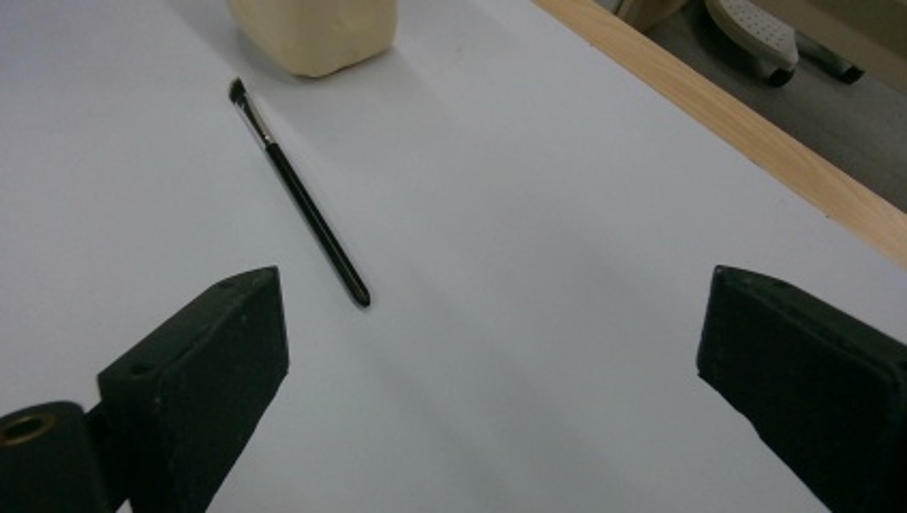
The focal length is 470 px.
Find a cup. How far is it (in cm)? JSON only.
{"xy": [315, 33], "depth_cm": 24.7}
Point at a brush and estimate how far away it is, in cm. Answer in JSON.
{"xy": [300, 197], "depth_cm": 22.6}
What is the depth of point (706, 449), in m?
0.202
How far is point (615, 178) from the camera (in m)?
0.282
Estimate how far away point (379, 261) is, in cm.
22.1
